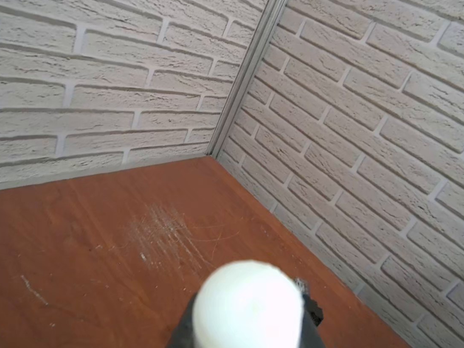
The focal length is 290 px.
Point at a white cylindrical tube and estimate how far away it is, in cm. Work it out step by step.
Position in the image: (248, 307)
Opposite edges: (193, 322), (301, 322)
Span in pixels = 301 - 193 = 108 px
Physical span ≈ 2.3 cm
Depth = focal length × physical span / span in pixels = 290 × 2.3 / 108 = 6.2 cm
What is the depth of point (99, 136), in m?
0.578
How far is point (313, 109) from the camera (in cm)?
69.0
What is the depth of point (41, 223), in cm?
43.2
